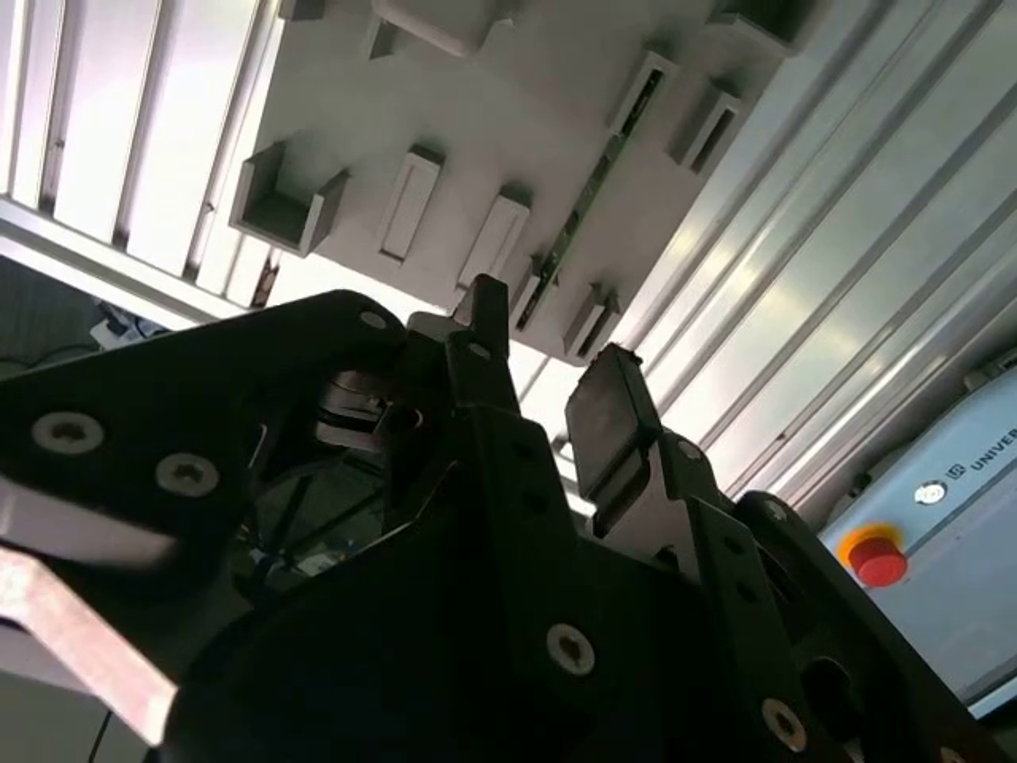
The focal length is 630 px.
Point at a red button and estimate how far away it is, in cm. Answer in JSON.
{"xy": [877, 560], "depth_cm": 36.0}
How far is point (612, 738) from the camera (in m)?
0.06
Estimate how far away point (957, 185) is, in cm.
30.7
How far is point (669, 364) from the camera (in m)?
0.37
